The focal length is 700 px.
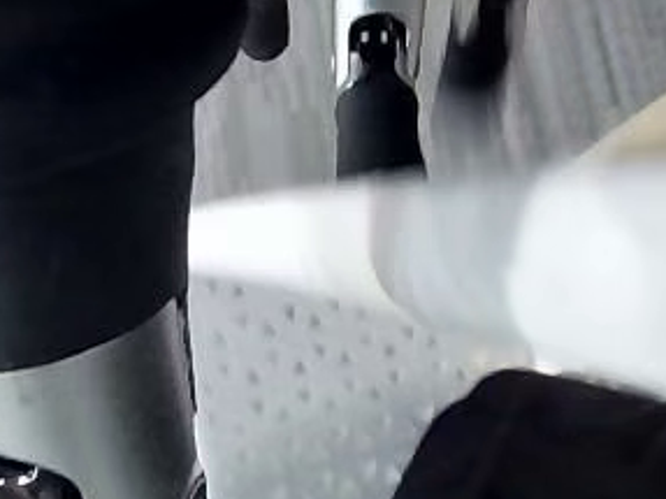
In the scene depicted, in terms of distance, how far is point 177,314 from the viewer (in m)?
0.072

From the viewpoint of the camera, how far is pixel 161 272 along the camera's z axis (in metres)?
0.064

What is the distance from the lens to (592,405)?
0.209 meters

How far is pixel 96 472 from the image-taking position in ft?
0.234

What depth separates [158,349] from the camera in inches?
2.73

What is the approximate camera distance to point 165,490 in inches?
3.11

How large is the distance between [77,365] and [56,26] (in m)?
0.031

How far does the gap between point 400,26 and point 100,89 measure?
101 millimetres

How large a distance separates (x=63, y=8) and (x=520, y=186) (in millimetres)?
68

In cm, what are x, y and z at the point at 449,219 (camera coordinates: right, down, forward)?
(1.8, -0.5, 10.8)

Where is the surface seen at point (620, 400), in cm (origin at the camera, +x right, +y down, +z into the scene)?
(8.0, 4.2, 20.5)

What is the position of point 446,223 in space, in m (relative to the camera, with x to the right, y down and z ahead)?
(0.017, -0.004, 0.109)

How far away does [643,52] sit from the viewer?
0.788m

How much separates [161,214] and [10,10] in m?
0.022

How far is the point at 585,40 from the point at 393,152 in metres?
0.818

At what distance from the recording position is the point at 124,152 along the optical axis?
55 millimetres

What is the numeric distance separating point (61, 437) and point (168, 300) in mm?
17

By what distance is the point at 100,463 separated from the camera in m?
0.071
